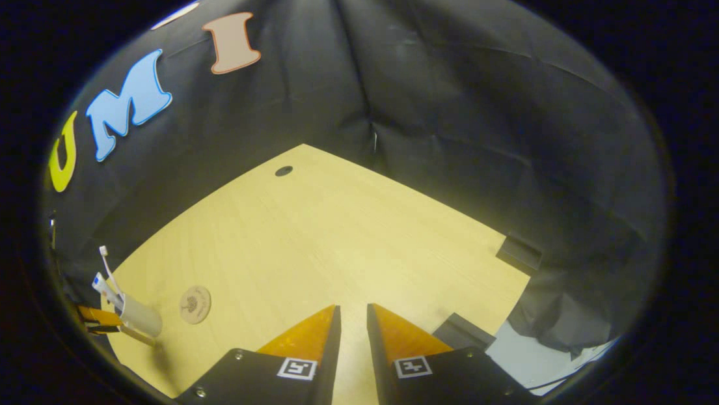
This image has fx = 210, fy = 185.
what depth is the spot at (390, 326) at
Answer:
4.0 inches
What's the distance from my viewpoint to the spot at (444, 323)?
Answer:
7.8 inches
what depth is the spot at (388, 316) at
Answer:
4.5 inches
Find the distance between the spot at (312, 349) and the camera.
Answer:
3.0 inches
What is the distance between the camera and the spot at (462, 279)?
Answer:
10.0 inches
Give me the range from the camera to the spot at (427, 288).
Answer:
10.0 inches
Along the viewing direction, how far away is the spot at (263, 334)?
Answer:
8.7 inches
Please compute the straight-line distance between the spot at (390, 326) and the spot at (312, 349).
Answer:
1.9 inches
